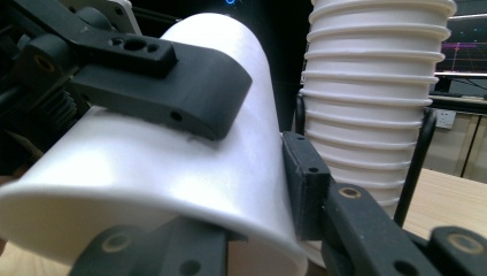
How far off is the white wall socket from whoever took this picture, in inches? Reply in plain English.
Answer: Depth: 49.8 inches.
